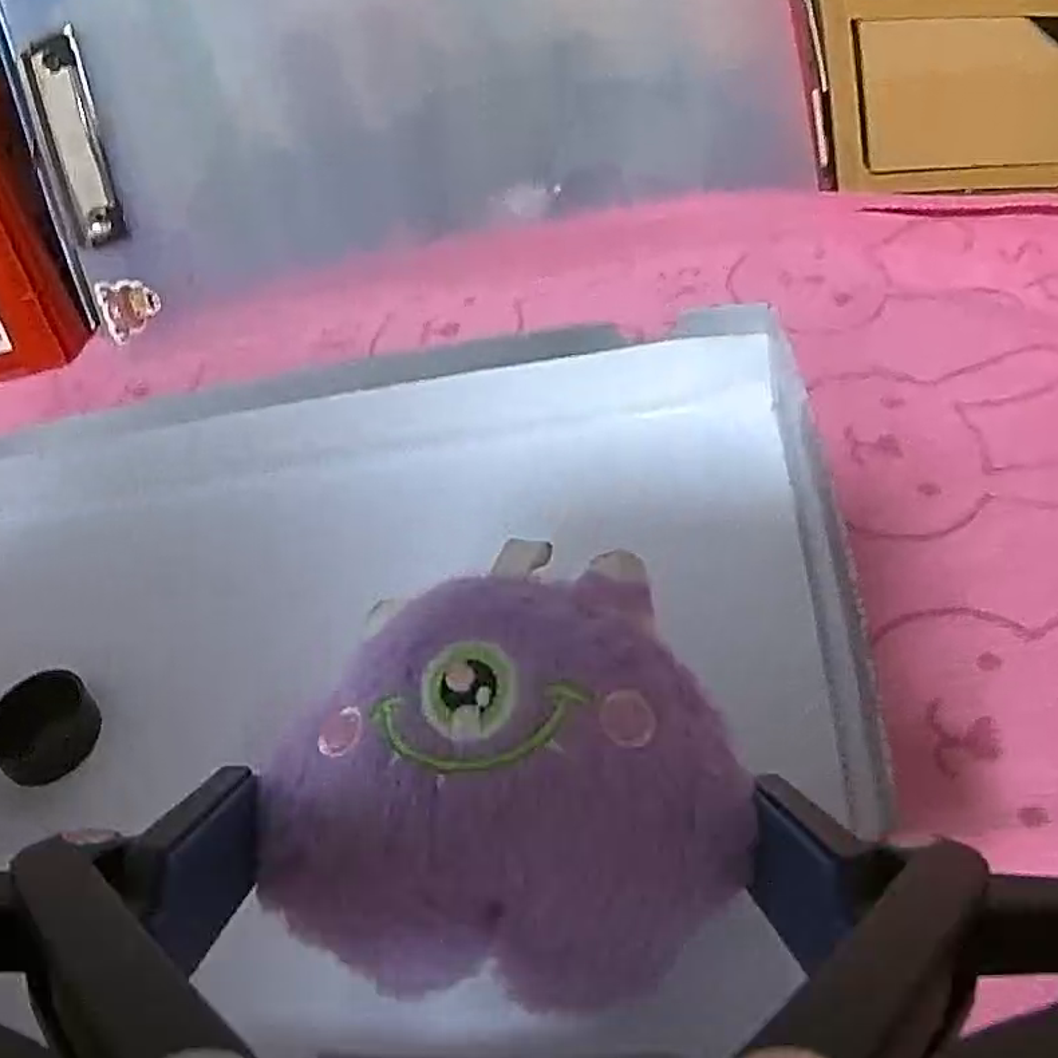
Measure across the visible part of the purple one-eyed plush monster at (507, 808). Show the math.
Actual span ≈ 5.9 cm
Edge pixels: (507, 568), (507, 989)
Span in the image = 989 - 568 = 421 px
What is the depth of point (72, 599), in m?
0.290
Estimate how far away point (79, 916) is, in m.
0.075
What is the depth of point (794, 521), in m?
0.246
